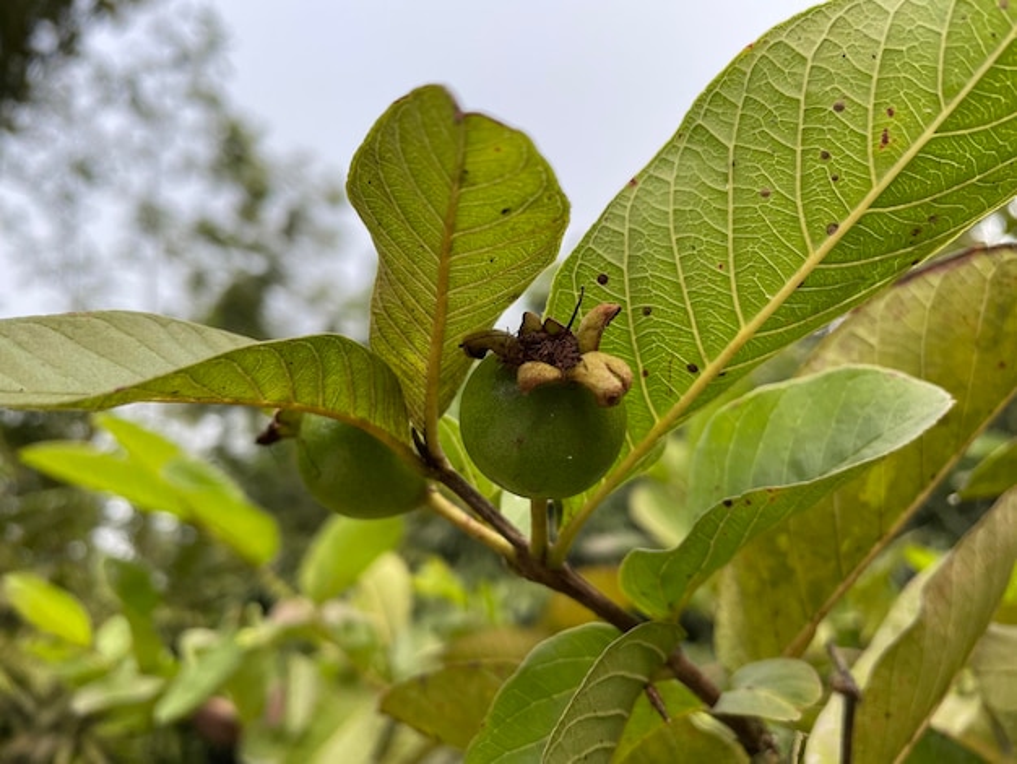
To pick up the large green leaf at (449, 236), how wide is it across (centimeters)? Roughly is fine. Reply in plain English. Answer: For the large green leaf at (449, 236), the width is 3 centimeters.
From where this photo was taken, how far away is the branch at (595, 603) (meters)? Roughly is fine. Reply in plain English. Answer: Seen from the camera, the branch at (595, 603) lies at a depth of 0.27 meters.
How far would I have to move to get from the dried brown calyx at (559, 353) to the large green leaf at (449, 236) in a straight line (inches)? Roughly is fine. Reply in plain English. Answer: A string stretched from the dried brown calyx at (559, 353) to the large green leaf at (449, 236) would measure 1 inch.
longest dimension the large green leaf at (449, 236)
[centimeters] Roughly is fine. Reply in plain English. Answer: In the real world, the longest dimension of the large green leaf at (449, 236) is about 6 centimeters.
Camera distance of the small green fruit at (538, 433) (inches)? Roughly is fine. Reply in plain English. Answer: The camera sees the small green fruit at (538, 433) at a depth of 9 inches.
